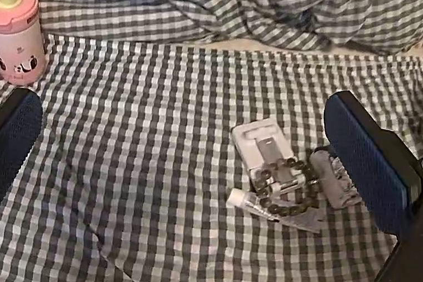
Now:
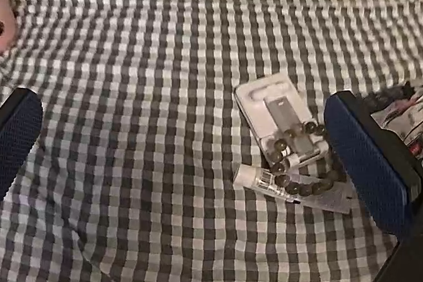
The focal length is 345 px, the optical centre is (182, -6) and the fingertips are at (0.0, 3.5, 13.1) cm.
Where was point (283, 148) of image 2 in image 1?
[268, 178]
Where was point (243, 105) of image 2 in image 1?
[237, 142]
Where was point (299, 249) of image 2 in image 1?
[277, 258]
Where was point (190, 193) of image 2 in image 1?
[190, 209]
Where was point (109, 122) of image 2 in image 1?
[127, 149]
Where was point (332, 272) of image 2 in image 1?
[304, 278]
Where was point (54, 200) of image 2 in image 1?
[78, 208]
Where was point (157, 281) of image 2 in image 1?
[161, 275]
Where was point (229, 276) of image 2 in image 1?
[219, 275]
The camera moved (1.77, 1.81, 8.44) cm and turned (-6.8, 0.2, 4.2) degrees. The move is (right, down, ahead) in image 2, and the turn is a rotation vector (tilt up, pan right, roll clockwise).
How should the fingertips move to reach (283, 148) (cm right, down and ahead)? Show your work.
Same point in image 1: (268, 178)
Lens distortion: too large to triangulate
Estimated depth: about 28.2 cm
Right of the camera: about 9.2 cm
Down from the camera: about 14.0 cm
Offset = (right, down, depth) - fingertips = (9.2, 14.0, 28.2) - (0.0, 3.5, 13.1) = (9.2, 10.5, 15.1) cm
Between the fingers? no
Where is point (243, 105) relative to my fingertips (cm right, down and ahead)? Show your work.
Same point in image 1: (237, 142)
Lens distortion: too large to triangulate
Estimated depth: about 33.8 cm
Right of the camera: about 6.2 cm
Down from the camera: about 11.4 cm
Offset = (right, down, depth) - fingertips = (6.2, 11.4, 33.8) - (0.0, 3.5, 13.1) = (6.2, 7.9, 20.7) cm
Between the fingers? no
